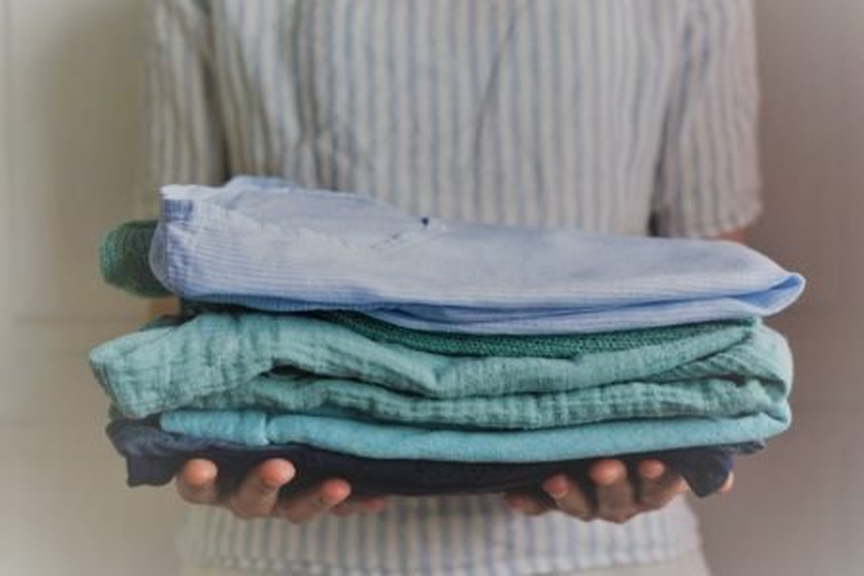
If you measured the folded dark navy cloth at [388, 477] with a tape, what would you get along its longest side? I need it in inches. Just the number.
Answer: 13
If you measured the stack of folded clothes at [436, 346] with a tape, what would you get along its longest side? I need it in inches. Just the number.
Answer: 13
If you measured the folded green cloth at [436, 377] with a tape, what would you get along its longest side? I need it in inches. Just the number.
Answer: 13
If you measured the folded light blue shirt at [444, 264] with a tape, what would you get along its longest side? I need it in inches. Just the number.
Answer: 12
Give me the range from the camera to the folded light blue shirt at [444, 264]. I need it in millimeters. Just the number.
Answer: 897
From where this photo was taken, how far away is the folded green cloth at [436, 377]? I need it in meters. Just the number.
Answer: 0.87
